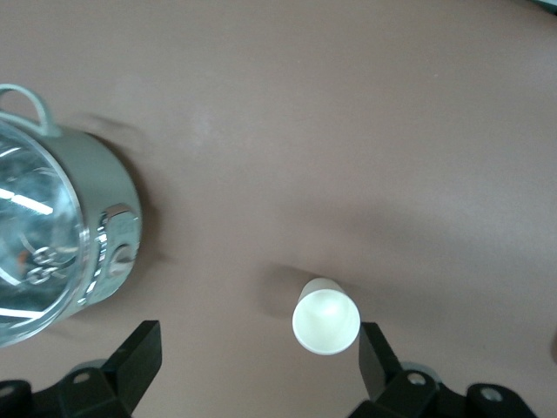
[INFO] the spot at pixel (43, 246) z-depth: 41.3 centimeters.
[INFO] the spot at pixel (284, 111) camera depth: 44.4 centimeters.
[INFO] camera-to-spot at pixel (292, 97) distance: 44.1 centimeters.
